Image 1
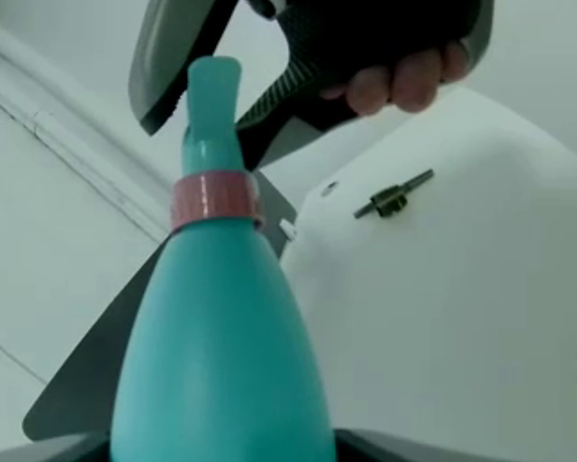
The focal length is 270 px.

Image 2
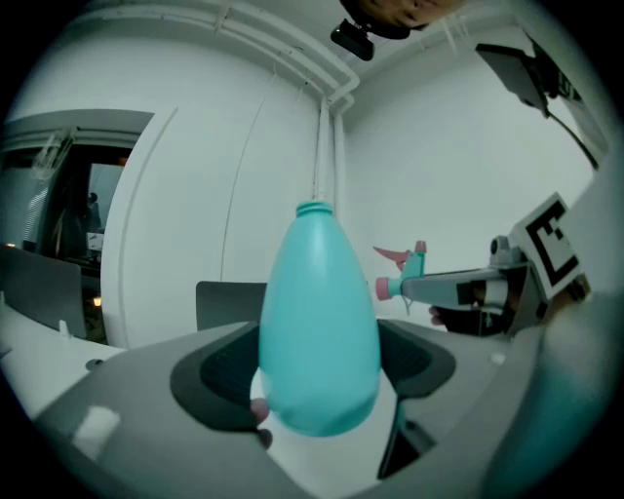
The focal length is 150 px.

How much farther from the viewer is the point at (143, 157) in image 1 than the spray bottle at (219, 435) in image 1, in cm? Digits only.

78.6

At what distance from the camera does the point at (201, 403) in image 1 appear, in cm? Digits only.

5.7

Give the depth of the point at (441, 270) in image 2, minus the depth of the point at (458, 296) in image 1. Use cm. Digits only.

36.9

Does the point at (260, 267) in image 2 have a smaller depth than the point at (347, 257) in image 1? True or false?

False

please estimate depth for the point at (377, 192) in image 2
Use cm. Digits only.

101.3

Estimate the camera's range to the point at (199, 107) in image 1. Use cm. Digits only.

10.1

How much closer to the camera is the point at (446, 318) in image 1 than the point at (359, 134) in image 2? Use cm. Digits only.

91.9

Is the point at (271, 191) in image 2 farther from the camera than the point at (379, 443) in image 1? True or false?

True

